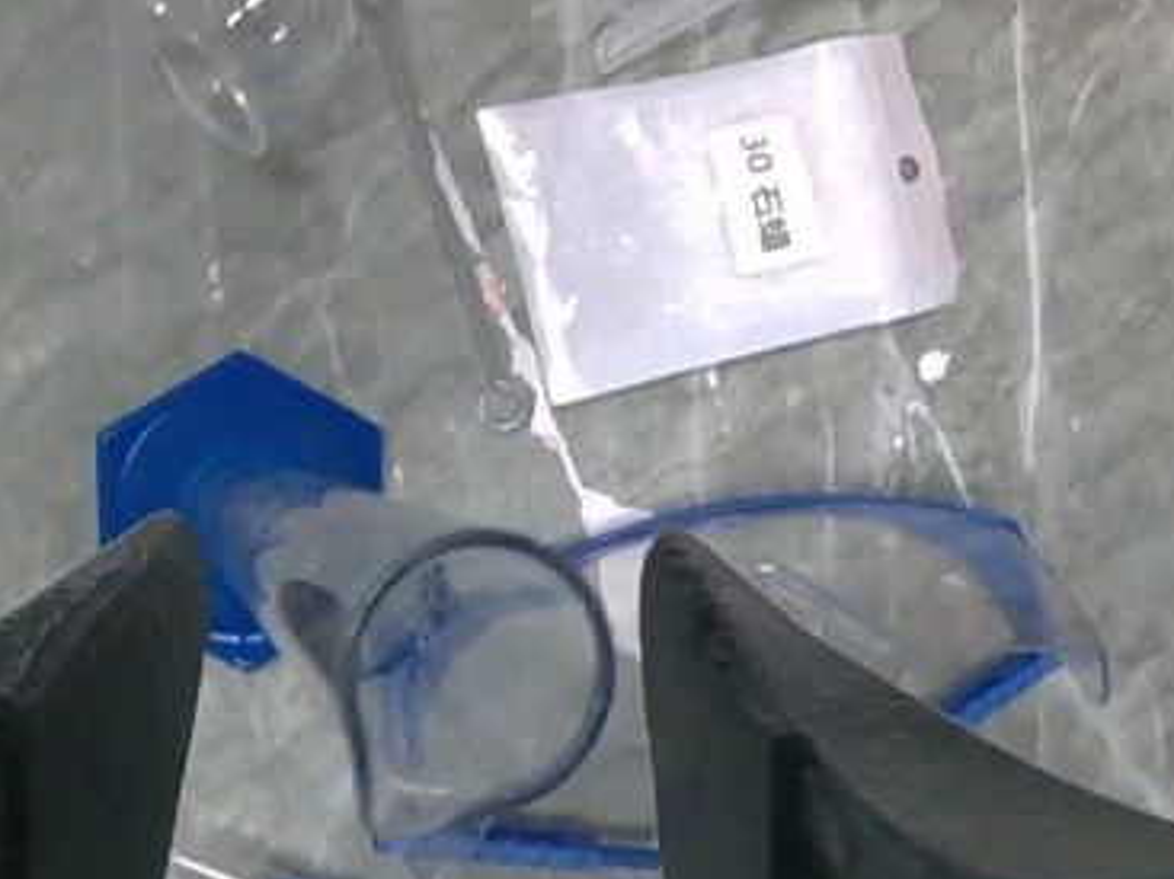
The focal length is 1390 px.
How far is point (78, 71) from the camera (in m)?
0.248
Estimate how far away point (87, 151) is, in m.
0.248
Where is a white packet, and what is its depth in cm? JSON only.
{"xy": [721, 196], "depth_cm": 27.6}
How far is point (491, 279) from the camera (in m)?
0.269
